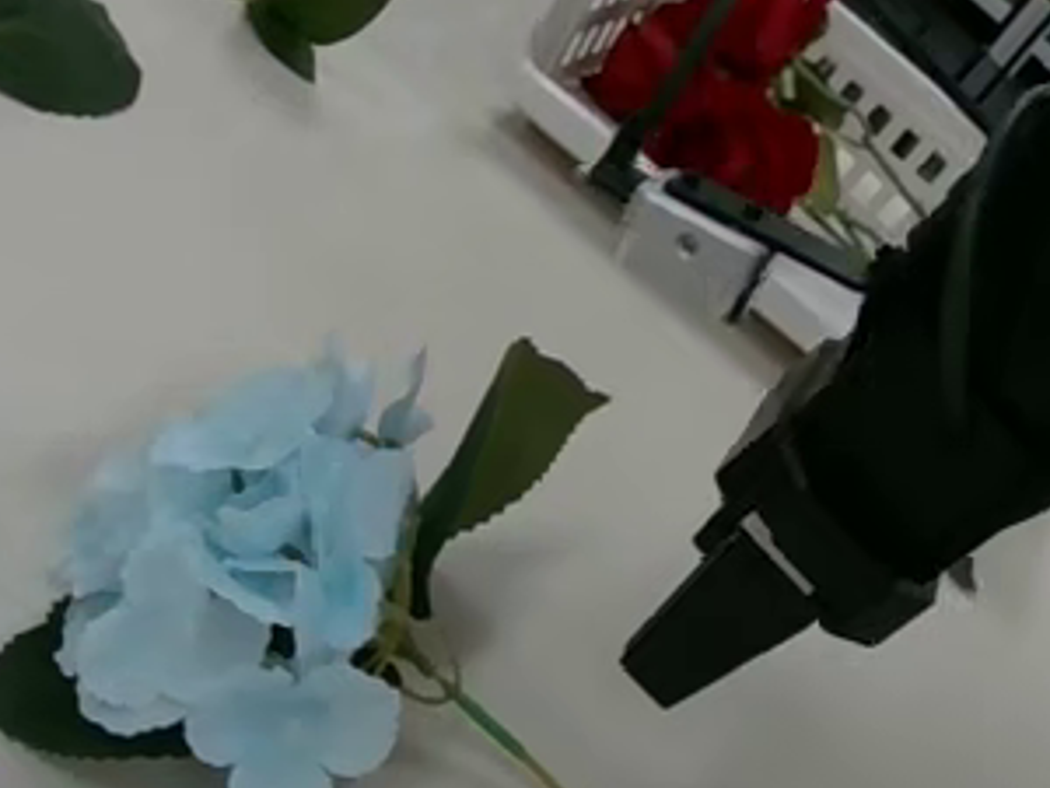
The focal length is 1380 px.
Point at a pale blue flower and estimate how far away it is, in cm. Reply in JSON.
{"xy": [278, 744], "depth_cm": 34.3}
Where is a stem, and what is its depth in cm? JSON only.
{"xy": [477, 712], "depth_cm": 44.3}
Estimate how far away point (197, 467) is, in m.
0.372
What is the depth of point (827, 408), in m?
0.353
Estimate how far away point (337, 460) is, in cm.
37.5
